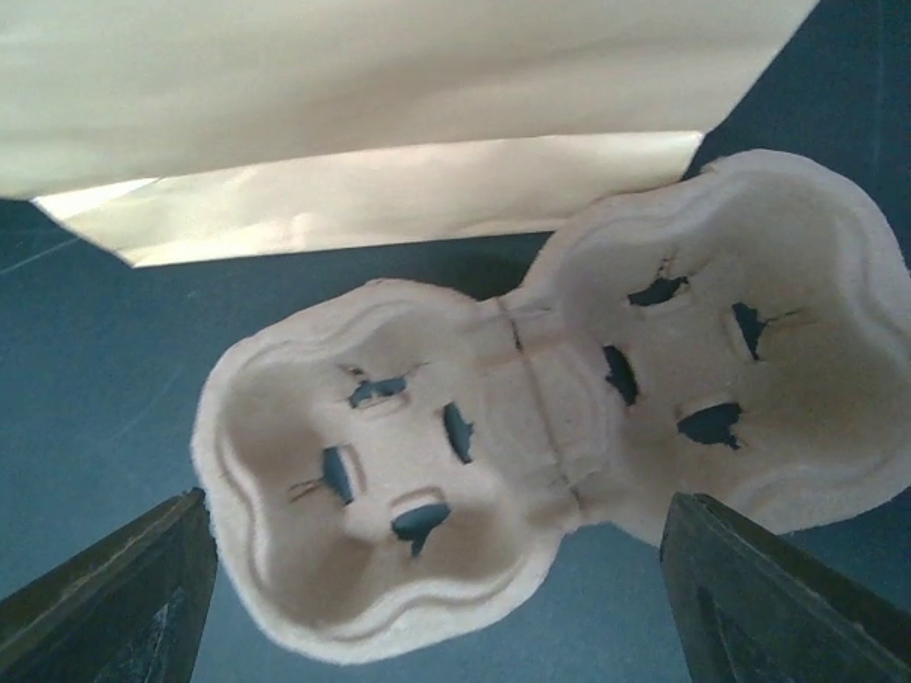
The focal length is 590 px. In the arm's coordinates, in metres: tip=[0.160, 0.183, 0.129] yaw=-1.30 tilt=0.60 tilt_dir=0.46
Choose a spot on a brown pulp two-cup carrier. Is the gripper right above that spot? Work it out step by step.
Brown pulp two-cup carrier: pixel (443, 487)
Going straight down, the gripper lands at: (479, 458)
Error right in the picture ~ -0.012 m
Error up in the picture ~ -0.011 m
Picture right, in the arm's axes = (cos(yaw), sin(yaw)) = (cos(-1.30), sin(-1.30)) = (0.267, -0.964)
Picture up, in the arm's axes = (-sin(yaw), cos(yaw)) = (0.964, 0.267)
Move = error right * picture right + error up * picture up = -0.012 * (0.267, -0.964) + (-0.011) * (0.964, 0.267) = (-0.014, 0.009) m
Goal = tip + move = (0.160, 0.183) + (-0.014, 0.009) = (0.146, 0.192) m
Length of the move = sqrt((-0.014)**2 + 0.009**2) = 0.017 m
Lined up (within 0.02 m)? 0.017 < 0.02, so yes
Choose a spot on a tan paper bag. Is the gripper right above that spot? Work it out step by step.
Tan paper bag: pixel (398, 94)
Going straight down, the gripper lands at: (479, 458)
Error right in the picture ~ -0.014 m
Error up in the picture ~ 0.093 m
Picture right, in the arm's axes = (cos(yaw), sin(yaw)) = (cos(-1.30), sin(-1.30)) = (0.267, -0.964)
Picture up, in the arm's axes = (-sin(yaw), cos(yaw)) = (0.964, 0.267)
Move = error right * picture right + error up * picture up = -0.014 * (0.267, -0.964) + 0.093 * (0.964, 0.267) = (0.086, 0.038) m
Goal = tip + move = (0.160, 0.183) + (0.086, 0.038) = (0.246, 0.221) m
Length of the move = sqrt(0.086**2 + 0.038**2) = 0.094 m
Lined up (within 0.02 m)? 0.094 >= 0.02, so no
